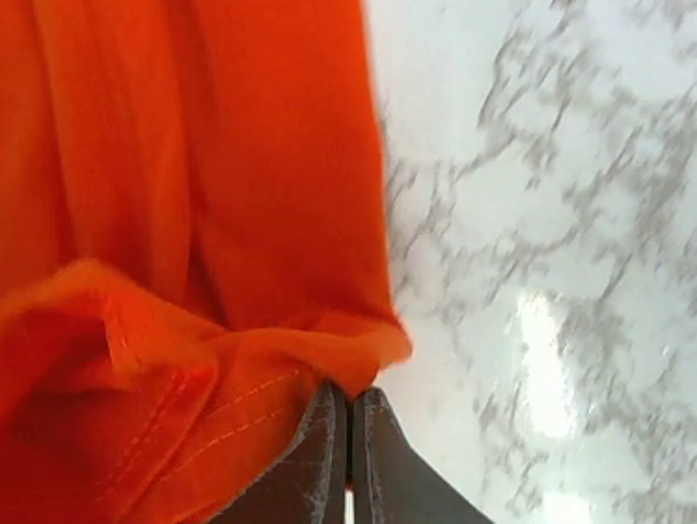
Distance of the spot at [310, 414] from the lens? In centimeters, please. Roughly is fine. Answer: 12cm
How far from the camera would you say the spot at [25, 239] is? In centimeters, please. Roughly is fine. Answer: 24cm
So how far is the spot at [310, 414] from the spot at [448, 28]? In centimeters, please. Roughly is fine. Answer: 17cm
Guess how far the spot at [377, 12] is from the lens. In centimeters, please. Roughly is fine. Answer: 25cm
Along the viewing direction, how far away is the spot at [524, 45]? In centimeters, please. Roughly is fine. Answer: 25cm
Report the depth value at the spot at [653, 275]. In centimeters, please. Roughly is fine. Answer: 24cm
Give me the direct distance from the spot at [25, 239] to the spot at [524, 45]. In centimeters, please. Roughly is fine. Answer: 18cm
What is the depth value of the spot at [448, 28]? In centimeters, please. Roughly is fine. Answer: 25cm
